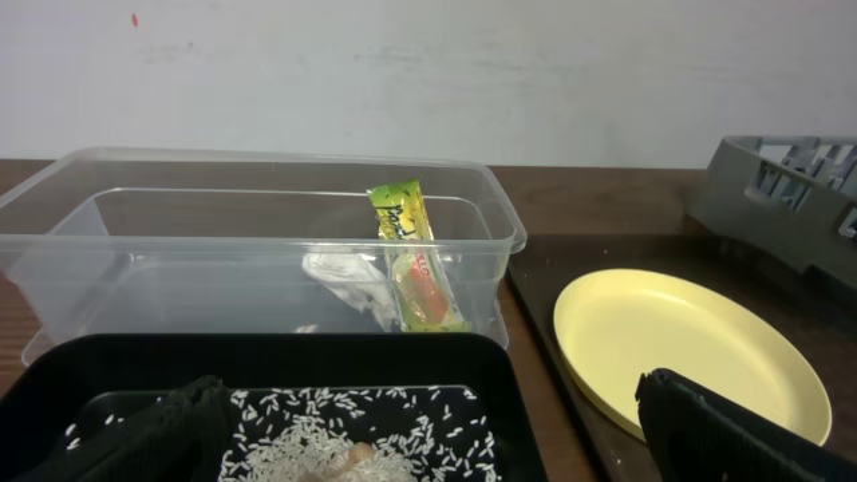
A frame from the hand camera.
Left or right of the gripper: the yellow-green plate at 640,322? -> Right
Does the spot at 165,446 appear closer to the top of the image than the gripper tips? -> No
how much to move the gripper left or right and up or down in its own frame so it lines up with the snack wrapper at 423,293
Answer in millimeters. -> Left by 5 millimeters and down by 82 millimeters
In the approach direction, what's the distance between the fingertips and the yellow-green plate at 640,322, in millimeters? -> 228 millimeters
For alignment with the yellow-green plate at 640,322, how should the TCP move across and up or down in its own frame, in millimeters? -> Right by 176 millimeters and down by 149 millimeters
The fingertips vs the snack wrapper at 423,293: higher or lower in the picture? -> Lower
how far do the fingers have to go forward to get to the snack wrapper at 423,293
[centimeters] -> 16.8 centimeters
